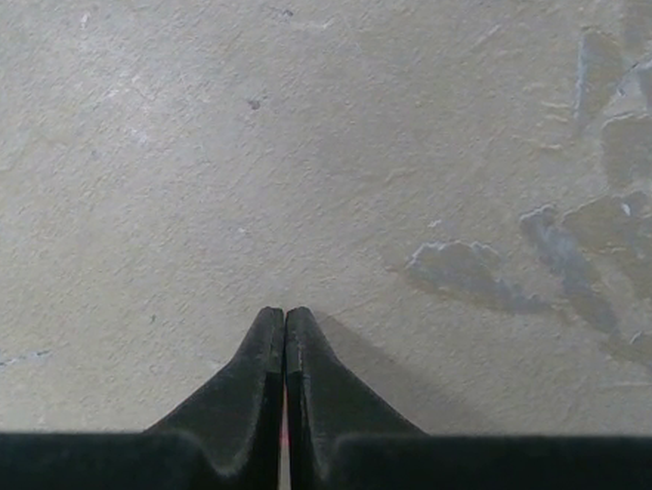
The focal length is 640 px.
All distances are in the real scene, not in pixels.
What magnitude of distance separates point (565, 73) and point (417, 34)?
3.5cm

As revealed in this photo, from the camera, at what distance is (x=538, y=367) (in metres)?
0.151

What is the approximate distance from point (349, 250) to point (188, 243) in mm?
39

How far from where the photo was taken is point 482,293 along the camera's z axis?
151 millimetres

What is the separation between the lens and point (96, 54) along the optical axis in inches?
5.97

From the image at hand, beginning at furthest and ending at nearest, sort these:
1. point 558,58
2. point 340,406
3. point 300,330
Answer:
point 558,58 > point 300,330 > point 340,406

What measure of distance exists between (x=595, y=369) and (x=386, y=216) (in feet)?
0.196

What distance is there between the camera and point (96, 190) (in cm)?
15.3

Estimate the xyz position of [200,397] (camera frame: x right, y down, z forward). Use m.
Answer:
(-0.018, 0.022, 0.091)

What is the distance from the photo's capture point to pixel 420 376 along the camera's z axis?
5.98 inches

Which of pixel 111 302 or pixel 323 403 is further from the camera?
pixel 111 302

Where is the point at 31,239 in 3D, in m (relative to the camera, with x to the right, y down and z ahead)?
(-0.073, -0.001, 0.154)

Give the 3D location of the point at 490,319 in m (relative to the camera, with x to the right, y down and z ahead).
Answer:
(0.038, 0.017, 0.151)

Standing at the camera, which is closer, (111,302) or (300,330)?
(300,330)

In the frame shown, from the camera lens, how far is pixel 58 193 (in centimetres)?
15.3

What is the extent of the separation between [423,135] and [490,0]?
34 millimetres

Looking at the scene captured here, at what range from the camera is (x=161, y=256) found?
153 mm

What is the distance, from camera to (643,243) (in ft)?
0.490

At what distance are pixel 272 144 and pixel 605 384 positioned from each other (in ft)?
0.313

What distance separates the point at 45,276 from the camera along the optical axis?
154 mm

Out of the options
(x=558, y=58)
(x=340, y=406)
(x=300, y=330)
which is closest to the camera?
(x=340, y=406)

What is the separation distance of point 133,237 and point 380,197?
0.197 feet

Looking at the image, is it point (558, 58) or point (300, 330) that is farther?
point (558, 58)
